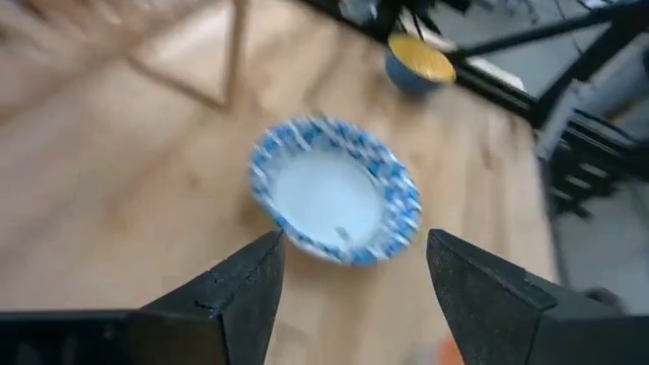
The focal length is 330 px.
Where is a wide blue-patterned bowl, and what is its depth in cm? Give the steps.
Pixel: (337, 193)
Edge pixels: (278, 125), (395, 255)
Apparent size = √((395 - 278)² + (255 - 125)²) = 175 px
Actual size ≈ 18.2 cm
Depth = focal length · actual size / apparent size = 330 · 18.2 / 175 = 34.3 cm
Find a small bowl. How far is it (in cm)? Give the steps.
Pixel: (413, 71)
Edge pixels: (387, 52), (444, 83)
Apparent size = √((444 - 387)² + (83 - 52)²) = 65 px
Actual size ≈ 10.5 cm
Depth = focal length · actual size / apparent size = 330 · 10.5 / 65 = 53.3 cm
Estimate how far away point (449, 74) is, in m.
0.56
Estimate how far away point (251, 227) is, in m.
0.33
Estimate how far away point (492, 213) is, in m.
0.46
